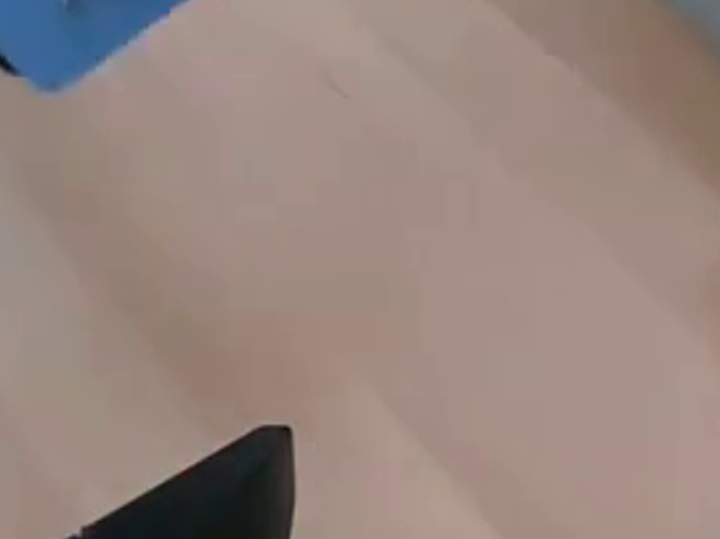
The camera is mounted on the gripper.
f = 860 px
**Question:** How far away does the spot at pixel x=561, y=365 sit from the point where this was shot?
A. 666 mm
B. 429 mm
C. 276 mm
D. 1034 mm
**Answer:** C

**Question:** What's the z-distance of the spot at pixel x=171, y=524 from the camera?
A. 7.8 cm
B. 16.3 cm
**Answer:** A

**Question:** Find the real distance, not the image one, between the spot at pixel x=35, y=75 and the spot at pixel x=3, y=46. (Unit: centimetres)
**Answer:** 0.8 cm

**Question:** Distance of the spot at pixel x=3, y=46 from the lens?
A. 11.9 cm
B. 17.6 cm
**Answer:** B

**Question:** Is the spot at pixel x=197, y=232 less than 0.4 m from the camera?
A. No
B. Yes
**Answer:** B

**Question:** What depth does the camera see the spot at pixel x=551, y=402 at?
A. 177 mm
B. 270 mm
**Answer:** B

